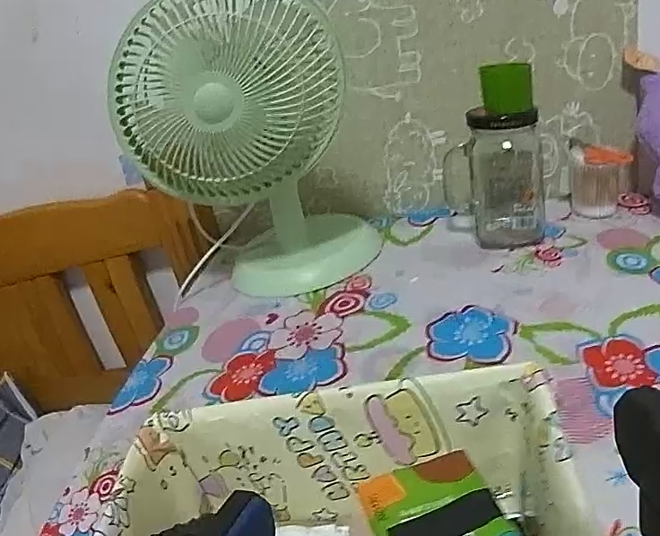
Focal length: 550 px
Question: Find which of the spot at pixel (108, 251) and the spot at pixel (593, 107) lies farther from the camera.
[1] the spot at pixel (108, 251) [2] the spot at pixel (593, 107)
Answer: [1]

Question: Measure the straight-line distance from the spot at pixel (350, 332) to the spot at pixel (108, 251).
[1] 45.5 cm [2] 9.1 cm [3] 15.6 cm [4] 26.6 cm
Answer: [1]

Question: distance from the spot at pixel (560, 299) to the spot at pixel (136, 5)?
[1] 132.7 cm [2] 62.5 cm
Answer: [2]

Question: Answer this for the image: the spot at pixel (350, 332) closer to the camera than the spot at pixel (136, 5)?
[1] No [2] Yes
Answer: [2]

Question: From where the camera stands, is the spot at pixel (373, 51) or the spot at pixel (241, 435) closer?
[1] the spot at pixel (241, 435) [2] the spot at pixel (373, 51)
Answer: [1]

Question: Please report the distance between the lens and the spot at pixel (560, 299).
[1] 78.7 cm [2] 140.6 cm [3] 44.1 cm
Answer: [3]

